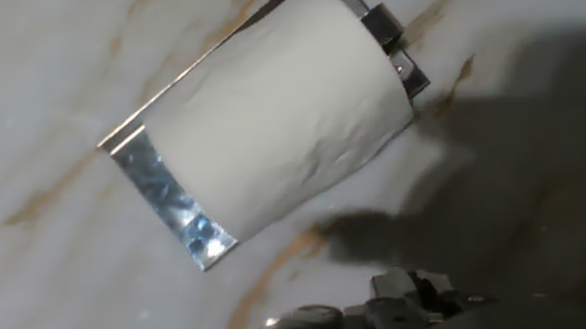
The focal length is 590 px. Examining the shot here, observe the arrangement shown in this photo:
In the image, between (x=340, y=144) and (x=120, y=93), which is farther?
(x=120, y=93)

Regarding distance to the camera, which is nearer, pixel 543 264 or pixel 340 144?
pixel 340 144

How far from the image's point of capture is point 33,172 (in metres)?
0.37

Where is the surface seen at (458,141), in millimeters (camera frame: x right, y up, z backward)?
(105, 14, -372)

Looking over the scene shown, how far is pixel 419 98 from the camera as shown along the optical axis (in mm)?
371

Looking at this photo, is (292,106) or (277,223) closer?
(292,106)

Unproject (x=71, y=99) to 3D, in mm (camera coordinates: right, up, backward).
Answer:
(-138, 40, -372)

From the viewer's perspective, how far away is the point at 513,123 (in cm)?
37.2

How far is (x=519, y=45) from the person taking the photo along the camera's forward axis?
0.37m

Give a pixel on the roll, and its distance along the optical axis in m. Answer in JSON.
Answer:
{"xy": [287, 103], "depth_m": 0.259}

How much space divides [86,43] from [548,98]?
29.1 cm

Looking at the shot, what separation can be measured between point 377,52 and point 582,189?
0.647 ft

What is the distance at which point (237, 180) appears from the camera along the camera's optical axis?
0.862 ft

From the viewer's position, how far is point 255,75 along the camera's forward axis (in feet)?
0.86

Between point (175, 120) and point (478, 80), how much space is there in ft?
0.66

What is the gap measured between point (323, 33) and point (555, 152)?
0.20m

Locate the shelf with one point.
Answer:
[162,182]

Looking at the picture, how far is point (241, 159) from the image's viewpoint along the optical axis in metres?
0.26

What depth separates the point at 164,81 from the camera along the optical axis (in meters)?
0.37
